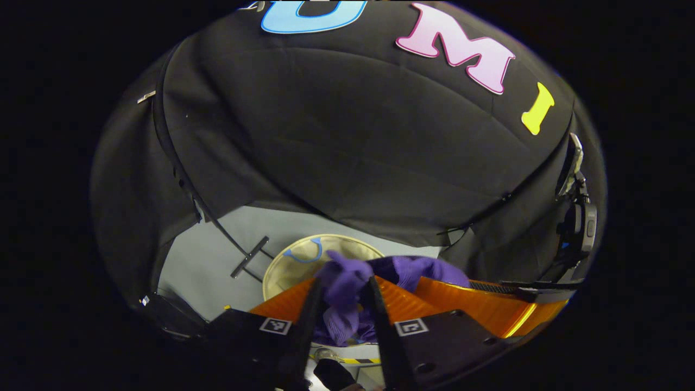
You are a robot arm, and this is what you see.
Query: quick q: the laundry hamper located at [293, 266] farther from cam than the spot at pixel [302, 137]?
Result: no
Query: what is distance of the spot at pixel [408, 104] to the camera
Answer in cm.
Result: 36.7cm
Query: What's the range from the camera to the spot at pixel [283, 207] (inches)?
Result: 39.5in
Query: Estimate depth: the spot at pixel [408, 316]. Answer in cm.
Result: 6.5cm
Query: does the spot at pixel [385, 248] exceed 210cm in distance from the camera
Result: no
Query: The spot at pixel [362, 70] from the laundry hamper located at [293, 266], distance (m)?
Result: 0.624m
